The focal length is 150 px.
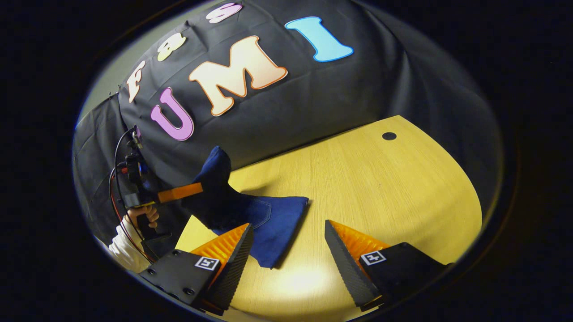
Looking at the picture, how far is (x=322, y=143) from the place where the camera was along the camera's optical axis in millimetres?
586

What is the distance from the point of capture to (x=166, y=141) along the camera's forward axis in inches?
25.44

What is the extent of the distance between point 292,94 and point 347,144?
0.990ft

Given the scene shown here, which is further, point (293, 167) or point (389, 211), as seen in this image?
point (293, 167)

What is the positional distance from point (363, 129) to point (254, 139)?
1.565 ft

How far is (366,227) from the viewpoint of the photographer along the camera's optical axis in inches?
9.40

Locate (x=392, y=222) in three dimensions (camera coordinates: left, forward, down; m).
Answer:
(-0.215, 0.210, 0.134)

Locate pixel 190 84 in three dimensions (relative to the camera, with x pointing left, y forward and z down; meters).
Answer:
(0.445, 0.448, -0.420)

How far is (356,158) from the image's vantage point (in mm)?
420

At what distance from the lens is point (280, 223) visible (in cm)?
34.6

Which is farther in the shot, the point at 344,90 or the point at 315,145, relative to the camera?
the point at 315,145

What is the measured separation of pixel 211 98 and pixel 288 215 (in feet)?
1.98

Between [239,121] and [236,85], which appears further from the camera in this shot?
[239,121]

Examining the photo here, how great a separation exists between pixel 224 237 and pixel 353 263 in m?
0.11

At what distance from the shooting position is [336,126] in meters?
0.55

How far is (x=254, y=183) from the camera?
0.60 m

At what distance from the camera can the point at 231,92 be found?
0.49m
